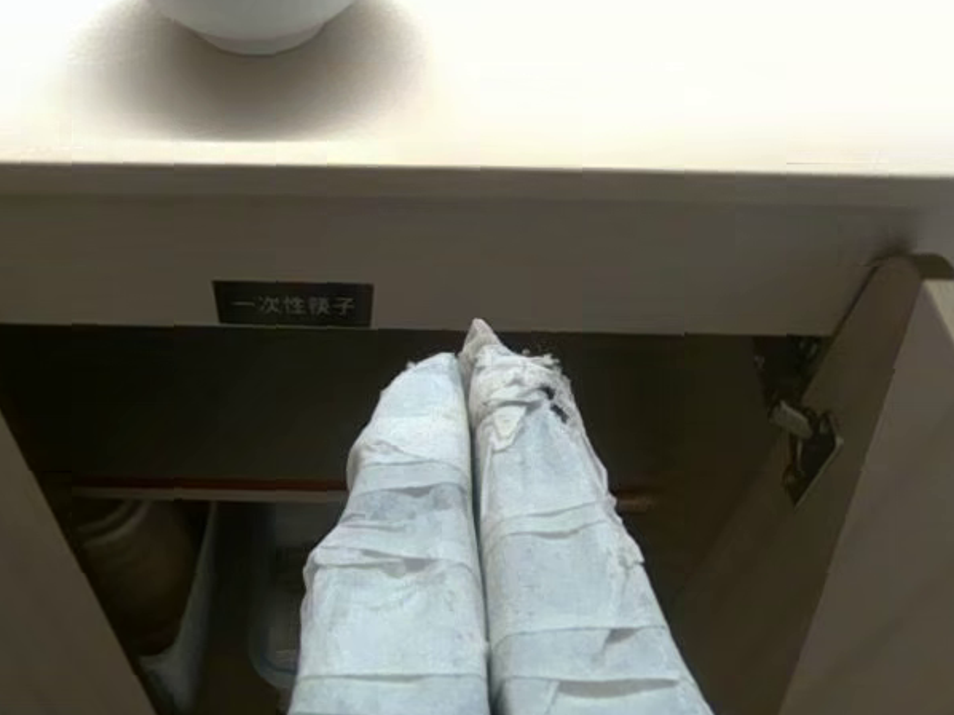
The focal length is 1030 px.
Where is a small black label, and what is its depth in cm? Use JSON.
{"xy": [294, 302], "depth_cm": 41.6}
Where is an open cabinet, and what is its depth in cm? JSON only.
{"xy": [251, 418], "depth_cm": 77.6}
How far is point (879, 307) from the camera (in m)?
0.393
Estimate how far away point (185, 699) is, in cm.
108.0
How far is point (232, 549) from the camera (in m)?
1.106
